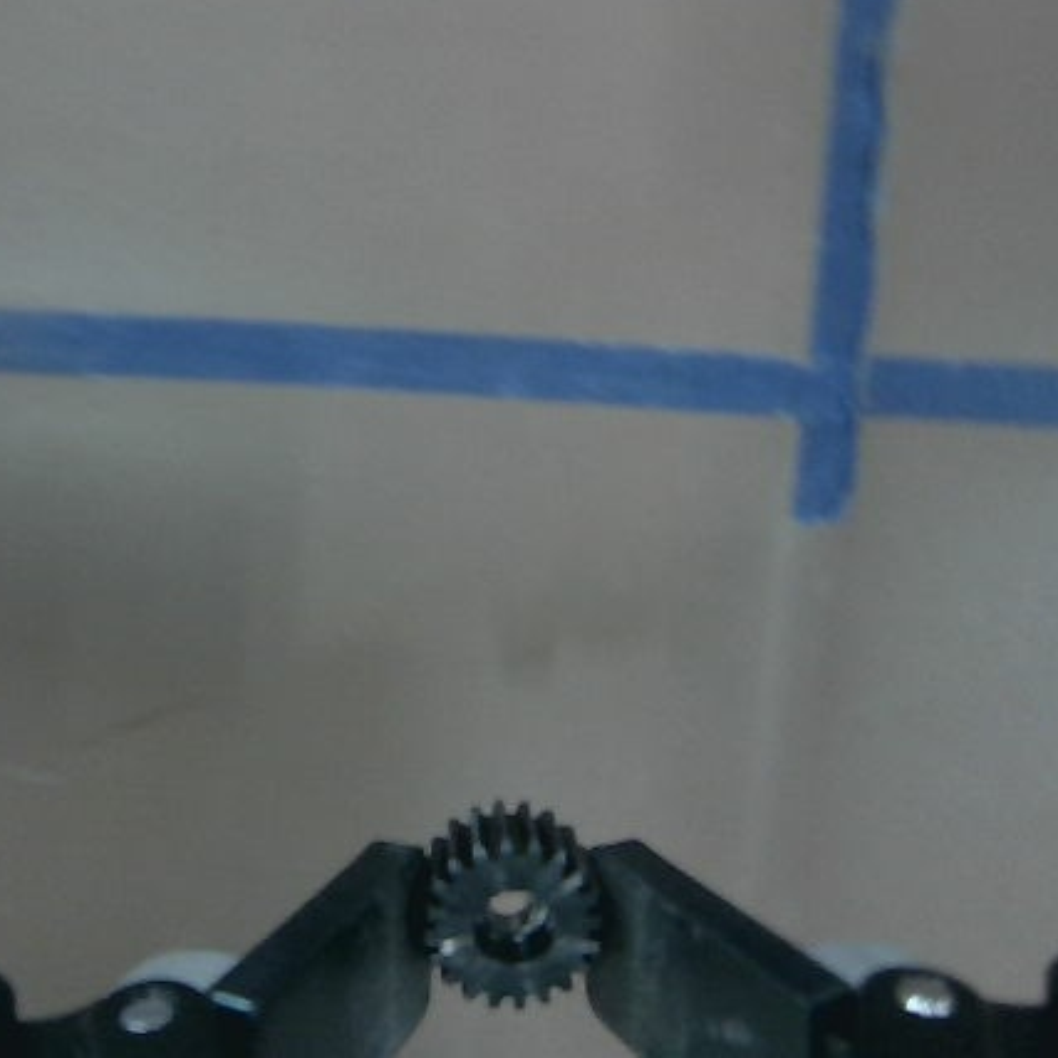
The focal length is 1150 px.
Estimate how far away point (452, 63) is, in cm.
17.8
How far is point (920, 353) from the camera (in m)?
0.186
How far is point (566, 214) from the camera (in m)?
0.182
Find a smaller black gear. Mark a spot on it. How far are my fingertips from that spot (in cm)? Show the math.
Where the fingertips would meet: at (499, 880), depth ≈ 16.0 cm
Smaller black gear: at (516, 903), depth ≈ 13.2 cm
Forward = object depth - fingertip depth = 13.2 - 16.0 = -2.8 cm
Right of the fingertips ≈ 0.0 cm
Down from the fingertips ≈ -0.7 cm
Total distance = √(forward² + right² + down²) = √((-2.8)² + 0.0² + (-0.7)²) = 2.9 cm
